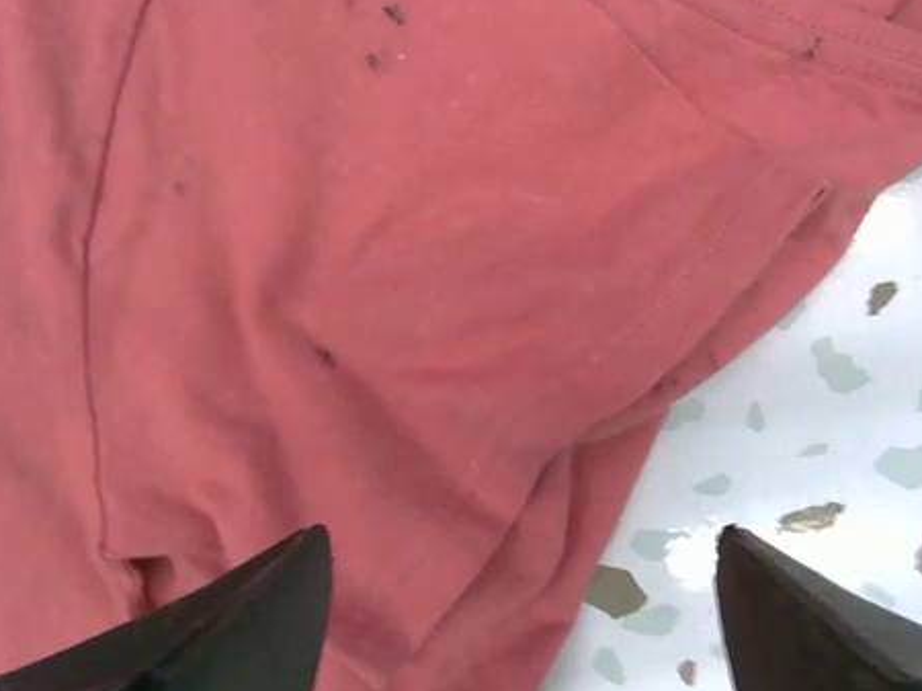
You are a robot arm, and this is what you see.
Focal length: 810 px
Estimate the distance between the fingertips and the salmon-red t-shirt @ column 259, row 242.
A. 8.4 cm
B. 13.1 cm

B. 13.1 cm

